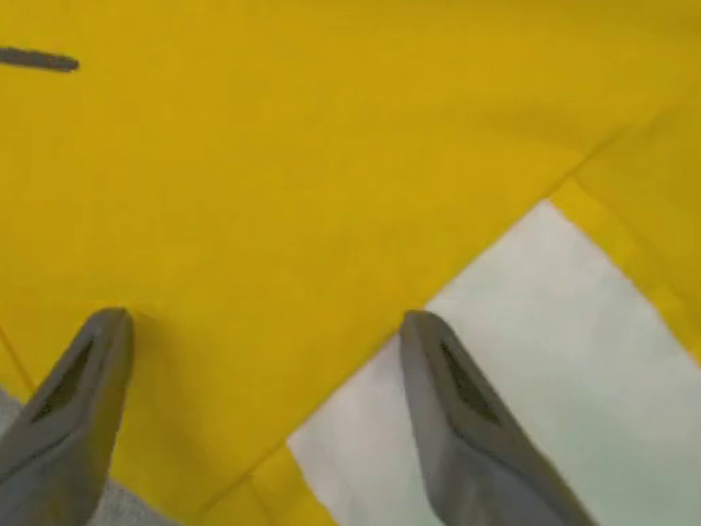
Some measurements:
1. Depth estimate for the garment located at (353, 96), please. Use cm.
11.4 centimeters
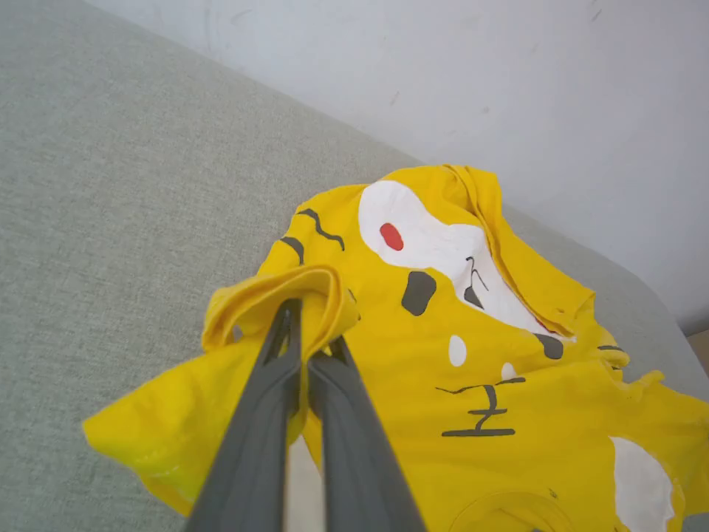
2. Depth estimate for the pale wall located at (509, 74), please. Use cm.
48.8 centimeters
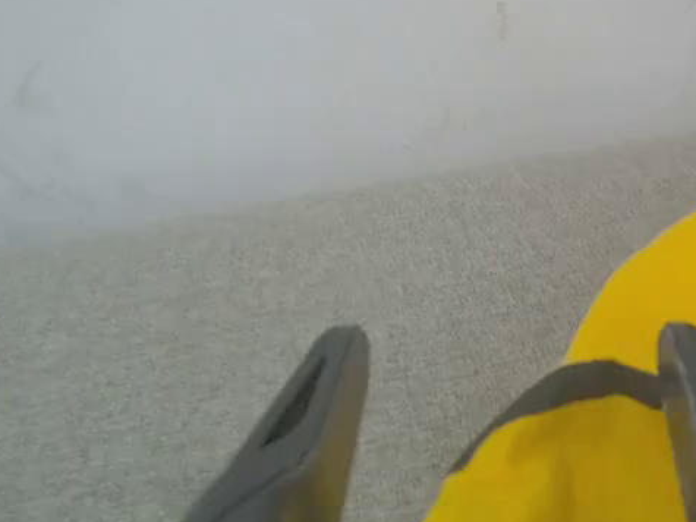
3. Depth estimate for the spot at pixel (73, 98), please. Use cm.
38.9 centimeters
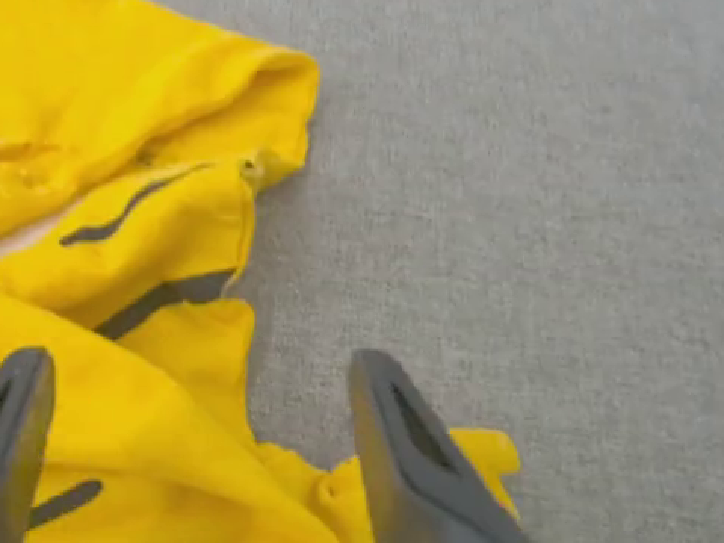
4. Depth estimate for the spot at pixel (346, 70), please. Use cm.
24.3 centimeters
